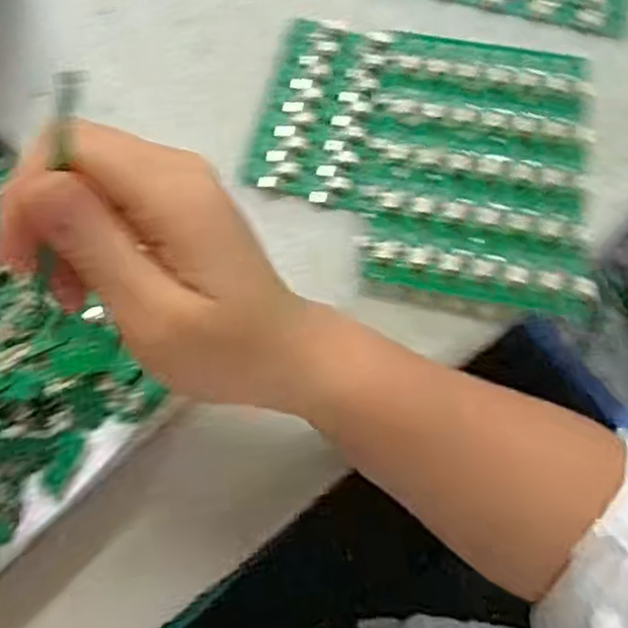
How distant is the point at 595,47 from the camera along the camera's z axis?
16.91 inches

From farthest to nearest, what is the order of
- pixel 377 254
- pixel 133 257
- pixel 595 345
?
pixel 595 345
pixel 377 254
pixel 133 257

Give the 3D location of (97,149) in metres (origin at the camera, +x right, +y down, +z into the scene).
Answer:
(-0.065, -0.049, 0.205)

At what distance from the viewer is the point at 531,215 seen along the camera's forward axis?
1.285 ft

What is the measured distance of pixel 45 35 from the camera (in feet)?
1.371

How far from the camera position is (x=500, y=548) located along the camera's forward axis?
0.363 metres

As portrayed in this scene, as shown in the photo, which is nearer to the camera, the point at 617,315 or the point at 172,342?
the point at 172,342

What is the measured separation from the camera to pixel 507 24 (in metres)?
0.436

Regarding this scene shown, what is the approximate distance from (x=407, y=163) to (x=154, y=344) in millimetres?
223

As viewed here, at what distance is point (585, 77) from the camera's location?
41.7cm

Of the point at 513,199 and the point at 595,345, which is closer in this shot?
the point at 513,199

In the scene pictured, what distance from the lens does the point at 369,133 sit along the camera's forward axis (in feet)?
1.334

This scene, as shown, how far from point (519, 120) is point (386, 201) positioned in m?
0.090

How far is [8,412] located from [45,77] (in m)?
0.202

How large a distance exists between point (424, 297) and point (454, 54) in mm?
148

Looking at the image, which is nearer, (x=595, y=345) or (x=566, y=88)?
(x=566, y=88)

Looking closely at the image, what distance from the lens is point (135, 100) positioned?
0.401 metres

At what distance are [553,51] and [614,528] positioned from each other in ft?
0.858

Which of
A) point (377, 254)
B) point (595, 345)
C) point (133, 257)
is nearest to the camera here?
point (133, 257)

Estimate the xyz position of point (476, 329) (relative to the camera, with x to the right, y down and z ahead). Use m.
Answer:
(0.084, 0.005, 0.397)

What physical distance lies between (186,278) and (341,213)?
0.195 meters

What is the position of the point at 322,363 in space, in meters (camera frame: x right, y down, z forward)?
(0.002, 0.016, 0.268)

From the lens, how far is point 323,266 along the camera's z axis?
39.5 cm
